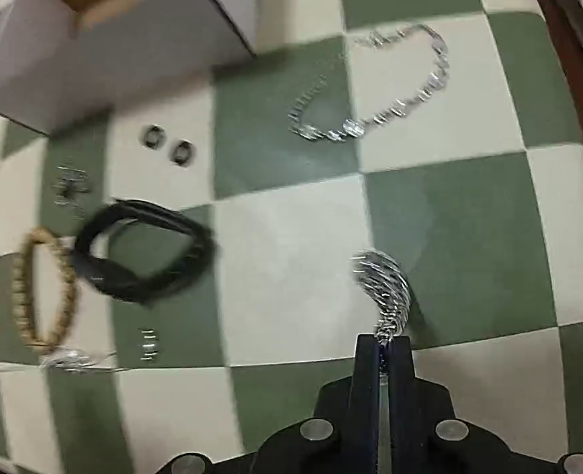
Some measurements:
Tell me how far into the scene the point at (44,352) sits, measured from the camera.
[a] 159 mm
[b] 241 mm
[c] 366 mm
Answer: [b]
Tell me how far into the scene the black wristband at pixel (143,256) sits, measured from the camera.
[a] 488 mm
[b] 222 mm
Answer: [b]
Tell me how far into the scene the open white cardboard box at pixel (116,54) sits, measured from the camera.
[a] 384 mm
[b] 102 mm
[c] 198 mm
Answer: [c]
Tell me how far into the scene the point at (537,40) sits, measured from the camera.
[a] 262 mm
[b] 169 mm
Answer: [b]
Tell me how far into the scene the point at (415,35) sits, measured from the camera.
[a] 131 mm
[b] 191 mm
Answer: [b]
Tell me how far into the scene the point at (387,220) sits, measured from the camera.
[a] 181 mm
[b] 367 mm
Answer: [a]
